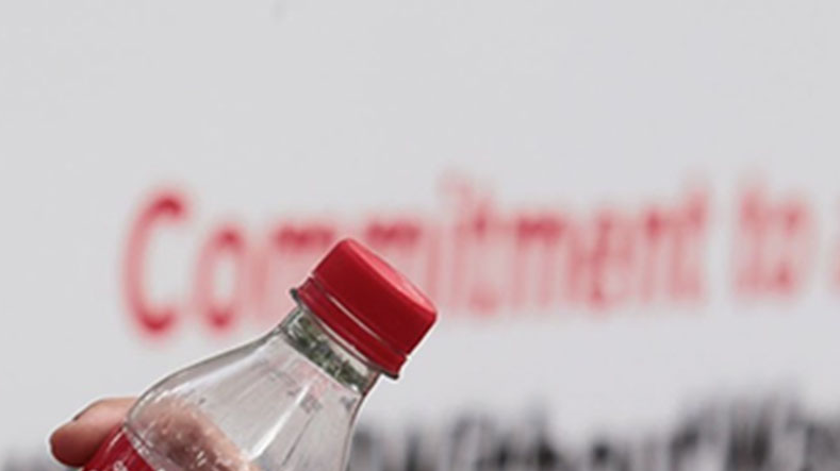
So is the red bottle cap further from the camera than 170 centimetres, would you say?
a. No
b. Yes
a
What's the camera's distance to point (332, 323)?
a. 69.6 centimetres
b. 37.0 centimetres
a
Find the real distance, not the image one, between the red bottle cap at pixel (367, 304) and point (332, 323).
1.0 centimetres.
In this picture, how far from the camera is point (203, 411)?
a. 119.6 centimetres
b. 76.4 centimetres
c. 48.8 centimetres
b
